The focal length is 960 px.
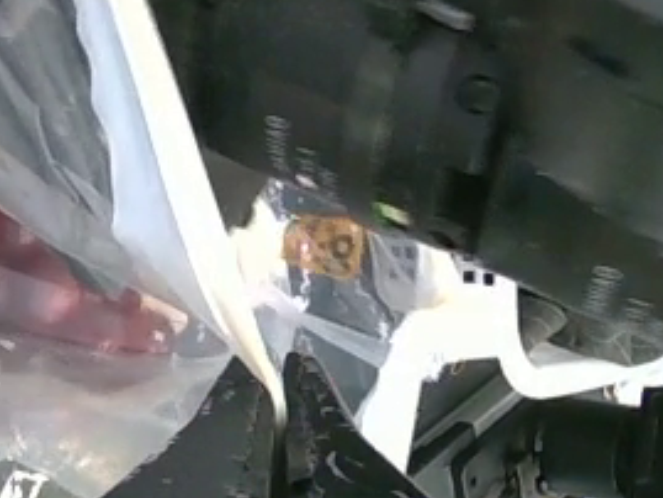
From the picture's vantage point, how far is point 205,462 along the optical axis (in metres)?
0.10

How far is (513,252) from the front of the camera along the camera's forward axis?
158 mm

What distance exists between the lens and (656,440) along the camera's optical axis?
0.56 m

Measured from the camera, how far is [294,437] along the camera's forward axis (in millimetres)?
107

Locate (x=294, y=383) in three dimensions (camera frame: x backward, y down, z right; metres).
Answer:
(-0.127, 0.018, -0.005)

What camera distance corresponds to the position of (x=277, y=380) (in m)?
0.13

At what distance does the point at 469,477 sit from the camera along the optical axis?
572mm

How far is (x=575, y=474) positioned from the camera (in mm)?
595

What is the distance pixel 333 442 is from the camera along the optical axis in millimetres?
104

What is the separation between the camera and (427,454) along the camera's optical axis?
558 mm
